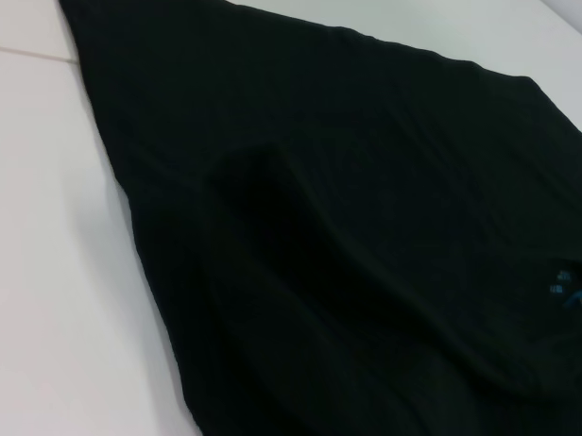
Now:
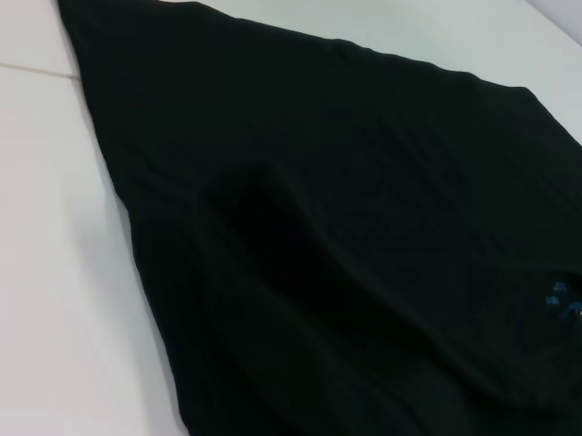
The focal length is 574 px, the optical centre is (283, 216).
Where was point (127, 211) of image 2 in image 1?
[127, 198]
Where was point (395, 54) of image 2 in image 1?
[398, 42]
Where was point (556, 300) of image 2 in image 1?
[560, 289]
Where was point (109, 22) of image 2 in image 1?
[107, 7]
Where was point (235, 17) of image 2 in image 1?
[236, 4]
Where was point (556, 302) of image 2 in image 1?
[560, 291]
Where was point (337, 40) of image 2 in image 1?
[339, 27]
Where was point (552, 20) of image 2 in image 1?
[553, 10]
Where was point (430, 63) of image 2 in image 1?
[433, 52]
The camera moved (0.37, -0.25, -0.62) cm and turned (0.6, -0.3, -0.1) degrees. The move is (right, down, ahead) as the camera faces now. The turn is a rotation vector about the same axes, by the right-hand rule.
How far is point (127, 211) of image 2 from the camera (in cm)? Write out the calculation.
In image 1: (127, 198)
Lens distortion: small
Corrected for the turn = (127, 198) rotated by (-0.6, 0.3, 0.1) degrees = (130, 204)
Disparity in y = 204 − 211 = -7 px, too small to triangulate
Estimated depth ≈ 26.7 cm
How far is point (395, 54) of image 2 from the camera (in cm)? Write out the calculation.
In image 1: (398, 42)
Lens distortion: small
Corrected for the turn = (398, 42) rotated by (-0.6, 0.3, 0.1) degrees = (401, 49)
Disparity in x = 401 − 395 = 6 px, too small to triangulate
Estimated depth ≈ 57.4 cm
